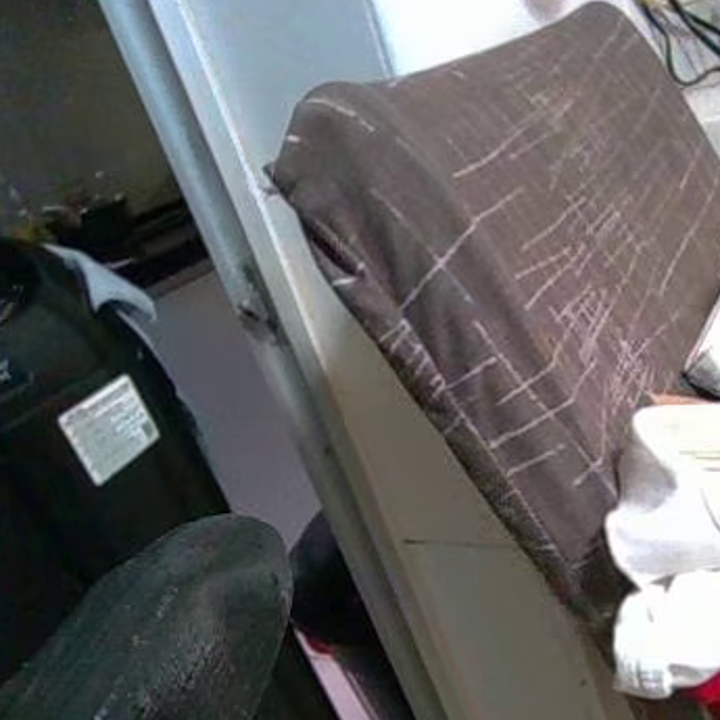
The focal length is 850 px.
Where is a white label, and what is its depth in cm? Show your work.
Position in the image: (109, 424)
Endpoints: (90, 397), (130, 460)
Size in pixels = √((130 - 90)² + (460 - 397)²) = 75 px
Physical size ≈ 4.7 cm
Depth = focal length · physical size / size in pixels = 850 · 4.7 / 75 = 53.3 cm
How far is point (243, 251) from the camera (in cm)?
59.2
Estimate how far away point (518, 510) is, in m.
0.40
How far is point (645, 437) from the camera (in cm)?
37.1
